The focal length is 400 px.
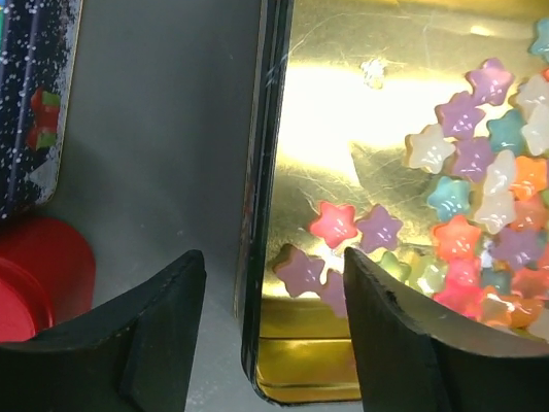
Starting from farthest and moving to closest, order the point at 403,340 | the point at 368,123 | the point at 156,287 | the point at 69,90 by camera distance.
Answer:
the point at 368,123, the point at 69,90, the point at 156,287, the point at 403,340

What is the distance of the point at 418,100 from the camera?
178 mm

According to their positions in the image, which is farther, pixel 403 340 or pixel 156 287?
pixel 156 287

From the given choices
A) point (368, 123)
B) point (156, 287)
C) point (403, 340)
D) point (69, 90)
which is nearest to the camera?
point (403, 340)

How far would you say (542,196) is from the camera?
192mm

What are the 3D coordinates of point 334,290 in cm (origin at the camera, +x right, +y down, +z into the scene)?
(2.7, 3.8, 18.2)

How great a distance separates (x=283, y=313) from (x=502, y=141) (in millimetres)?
128

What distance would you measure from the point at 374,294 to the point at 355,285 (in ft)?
0.080

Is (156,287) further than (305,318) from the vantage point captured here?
No

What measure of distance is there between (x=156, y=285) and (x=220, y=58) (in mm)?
101

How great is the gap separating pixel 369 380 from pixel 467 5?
0.161 meters

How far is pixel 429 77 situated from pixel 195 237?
0.408 ft

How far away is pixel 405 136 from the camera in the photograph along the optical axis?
0.179 meters

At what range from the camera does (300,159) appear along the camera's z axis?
0.172 m

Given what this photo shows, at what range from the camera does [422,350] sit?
0.234 ft

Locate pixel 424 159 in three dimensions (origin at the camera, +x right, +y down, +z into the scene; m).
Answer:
(0.068, -0.021, 0.183)

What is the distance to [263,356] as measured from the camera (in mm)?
160

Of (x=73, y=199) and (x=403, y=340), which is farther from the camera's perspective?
(x=73, y=199)

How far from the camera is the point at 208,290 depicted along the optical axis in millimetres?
179

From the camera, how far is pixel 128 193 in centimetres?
16.6

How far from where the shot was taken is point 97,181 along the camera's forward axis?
163 millimetres

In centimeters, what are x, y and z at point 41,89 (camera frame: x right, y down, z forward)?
(-7.3, -3.7, 12.5)

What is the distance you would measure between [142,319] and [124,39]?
0.390 feet
